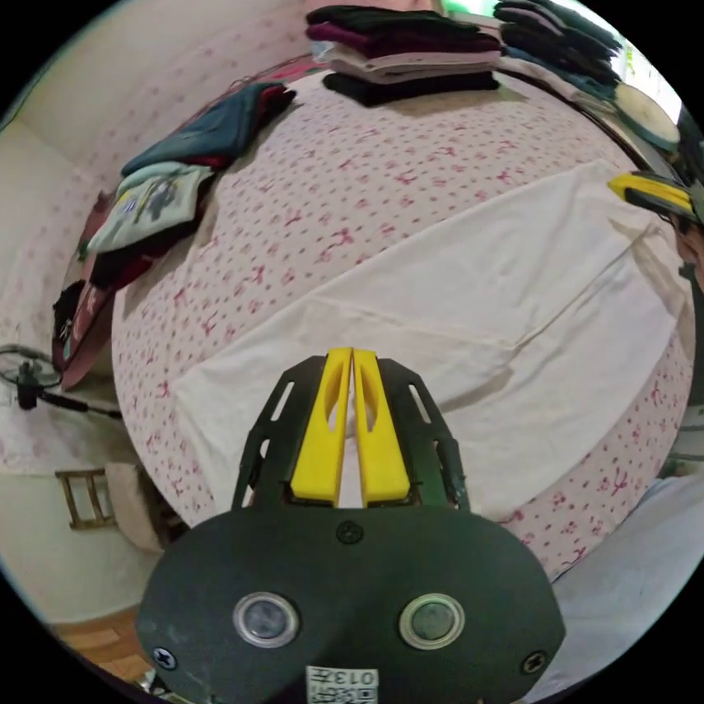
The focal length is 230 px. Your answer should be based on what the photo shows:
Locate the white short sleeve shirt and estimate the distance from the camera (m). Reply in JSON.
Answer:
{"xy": [481, 296], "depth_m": 0.178}

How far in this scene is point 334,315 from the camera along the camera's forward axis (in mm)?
207

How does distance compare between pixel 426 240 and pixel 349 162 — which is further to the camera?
pixel 349 162

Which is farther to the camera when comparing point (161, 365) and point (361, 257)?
point (161, 365)

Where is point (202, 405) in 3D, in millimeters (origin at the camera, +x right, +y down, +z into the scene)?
(-165, 59, 221)

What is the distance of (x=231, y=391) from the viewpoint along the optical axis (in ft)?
0.710

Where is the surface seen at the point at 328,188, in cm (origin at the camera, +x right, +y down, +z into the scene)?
(-3.0, -20.4, 24.7)

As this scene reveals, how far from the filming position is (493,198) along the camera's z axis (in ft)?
0.631

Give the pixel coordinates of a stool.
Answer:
(86, 495)

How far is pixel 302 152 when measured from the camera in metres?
0.282

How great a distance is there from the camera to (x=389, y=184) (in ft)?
0.743

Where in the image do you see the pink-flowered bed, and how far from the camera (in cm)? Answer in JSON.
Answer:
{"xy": [349, 190], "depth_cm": 23.8}

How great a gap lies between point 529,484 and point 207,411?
1.030ft

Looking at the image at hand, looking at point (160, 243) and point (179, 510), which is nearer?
point (179, 510)

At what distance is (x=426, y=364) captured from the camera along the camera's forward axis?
0.179 m

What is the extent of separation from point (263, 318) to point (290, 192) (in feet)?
0.604

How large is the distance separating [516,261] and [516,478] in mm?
190

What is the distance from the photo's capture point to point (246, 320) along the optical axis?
9.12 inches

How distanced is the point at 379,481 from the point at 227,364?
215 millimetres

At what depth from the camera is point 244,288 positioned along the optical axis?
0.797 ft
